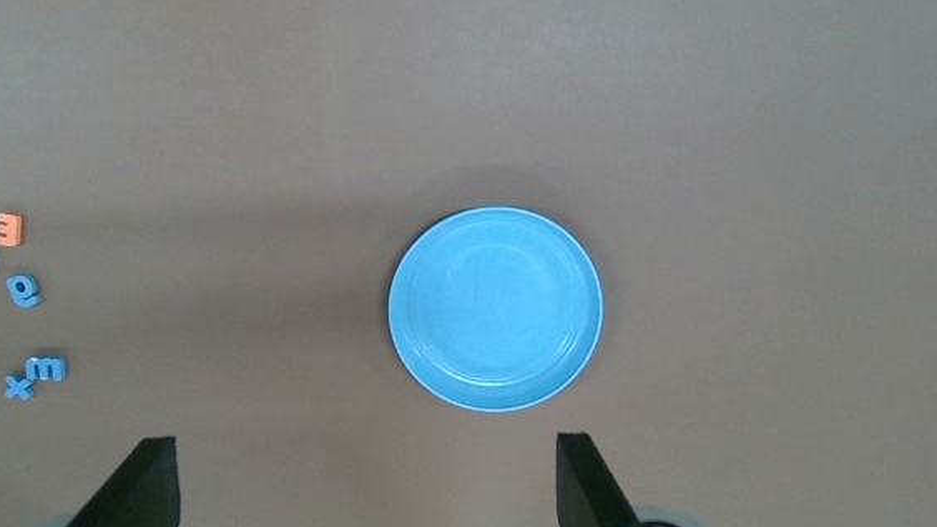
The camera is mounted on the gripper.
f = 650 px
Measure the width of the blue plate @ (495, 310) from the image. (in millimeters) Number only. 197
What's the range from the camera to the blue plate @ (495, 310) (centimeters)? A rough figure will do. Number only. 61
